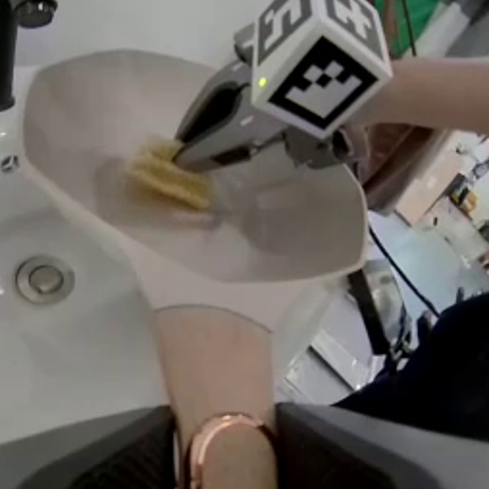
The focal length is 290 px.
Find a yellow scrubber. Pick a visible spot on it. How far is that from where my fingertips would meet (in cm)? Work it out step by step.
Where the fingertips would meet: at (235, 402), depth ≈ 11.0 cm
Yellow scrubber: at (156, 170), depth ≈ 26.2 cm
Forward = object depth - fingertip depth = 26.2 - 11.0 = 15.2 cm
Right of the fingertips ≈ -6.3 cm
Down from the fingertips ≈ -14.6 cm
Straight-line distance = √(forward² + right² + down²) = √(15.2² + (-6.3)² + (-14.6)²) = 22.0 cm
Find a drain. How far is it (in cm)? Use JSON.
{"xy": [45, 280], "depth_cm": 29.0}
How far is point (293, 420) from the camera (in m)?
0.081
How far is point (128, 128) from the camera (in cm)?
29.5
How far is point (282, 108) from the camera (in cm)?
16.4
